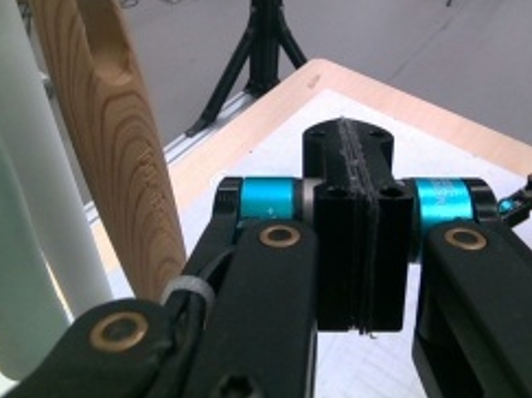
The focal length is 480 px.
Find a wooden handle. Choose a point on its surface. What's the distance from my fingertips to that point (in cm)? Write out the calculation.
Where the fingertips would meet: at (338, 168), depth ≈ 11.4 cm
Wooden handle: at (95, 77), depth ≈ 10.0 cm
Forward = object depth - fingertip depth = 10.0 - 11.4 = -1.4 cm
Right of the fingertips ≈ -5.2 cm
Down from the fingertips ≈ -2.0 cm
Distance = sqrt(forward^2 + right^2 + down^2) = sqrt((-1.4)^2 + (-5.2)^2 + (-2.0)^2) = 5.7 cm
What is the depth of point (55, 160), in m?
0.15
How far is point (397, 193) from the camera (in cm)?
8.3
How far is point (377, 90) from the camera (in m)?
0.80
